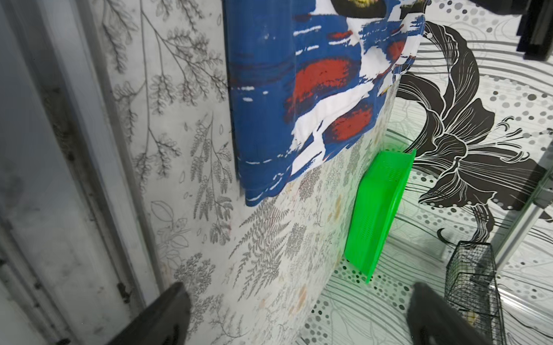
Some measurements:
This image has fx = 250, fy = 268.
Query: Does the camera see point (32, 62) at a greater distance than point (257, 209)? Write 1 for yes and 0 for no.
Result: 0
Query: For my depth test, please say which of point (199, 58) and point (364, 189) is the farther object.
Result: Point (364, 189)
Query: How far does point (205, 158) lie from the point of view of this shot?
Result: 6.7 inches
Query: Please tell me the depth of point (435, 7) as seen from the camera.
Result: 22.7 inches
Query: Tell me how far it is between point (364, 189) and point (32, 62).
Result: 25.3 inches
